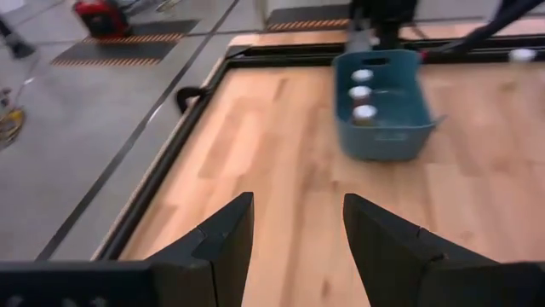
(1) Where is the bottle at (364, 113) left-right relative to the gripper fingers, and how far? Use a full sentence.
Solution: Lining my fingers up with the bottle at (364, 113) takes a sideways move of 12.2 centimeters to the right.
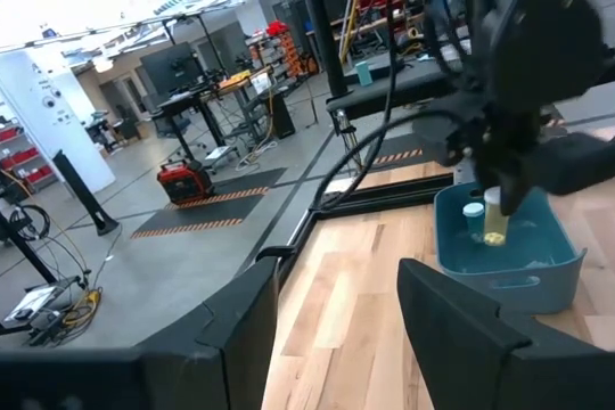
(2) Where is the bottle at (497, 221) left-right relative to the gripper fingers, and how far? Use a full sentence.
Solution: Lining my fingers up with the bottle at (497, 221) takes a sideways move of 19.7 centimeters to the right.
